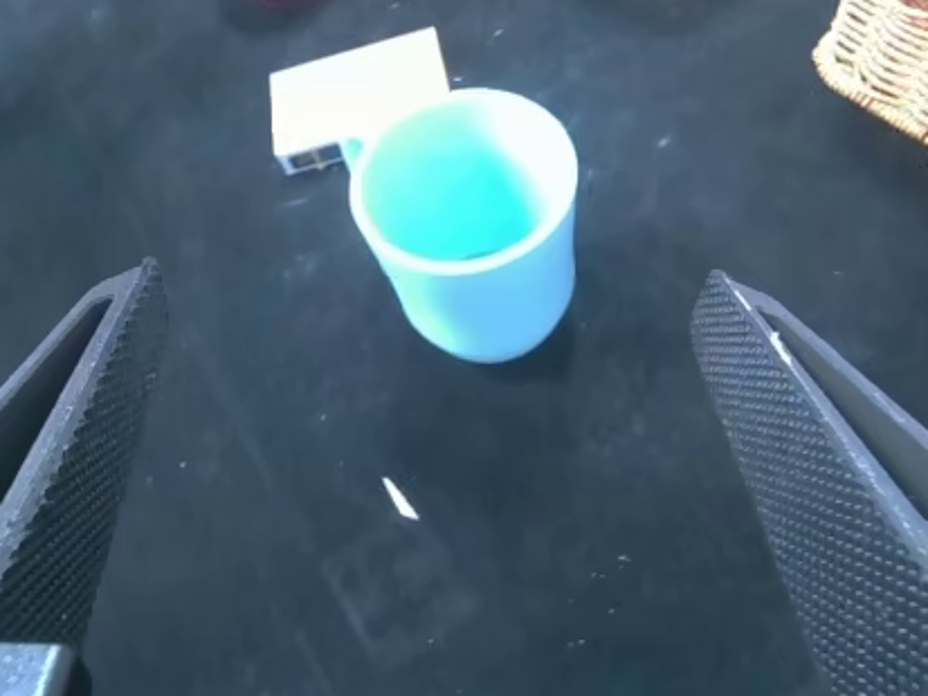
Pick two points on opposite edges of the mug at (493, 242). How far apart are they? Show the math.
Real size: about 10.5 cm
Endpoints: (426, 106), (542, 339)
Size in pixels = sqrt((542 - 426)^2 + (339 - 106)^2) = 260 px
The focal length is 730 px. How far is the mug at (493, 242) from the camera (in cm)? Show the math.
Distance from the camera = focal length * real size / size in pixels = 730 * 10.5 / 260 = 29.5 cm
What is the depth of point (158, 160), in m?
0.431
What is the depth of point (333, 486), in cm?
31.4
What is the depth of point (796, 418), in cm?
9.9
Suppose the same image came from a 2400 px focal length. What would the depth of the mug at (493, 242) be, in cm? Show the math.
Distance from the camera = focal length * real size / size in pixels = 2400 * 10.5 / 260 = 96.9 cm
